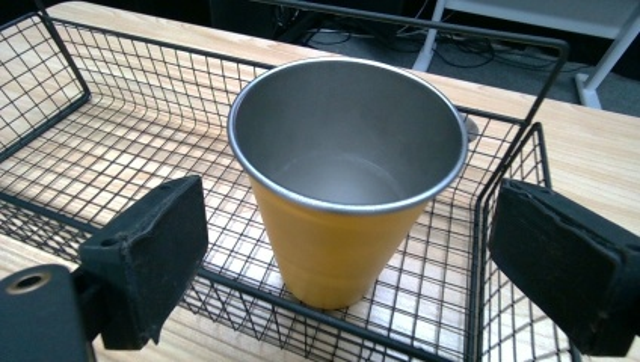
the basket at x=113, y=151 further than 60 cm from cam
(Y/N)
N
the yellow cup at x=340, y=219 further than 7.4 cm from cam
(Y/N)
Y
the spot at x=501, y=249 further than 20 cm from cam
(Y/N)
N
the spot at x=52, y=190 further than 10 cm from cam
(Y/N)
Y
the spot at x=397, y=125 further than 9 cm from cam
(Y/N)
Y
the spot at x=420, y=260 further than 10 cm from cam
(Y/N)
Y
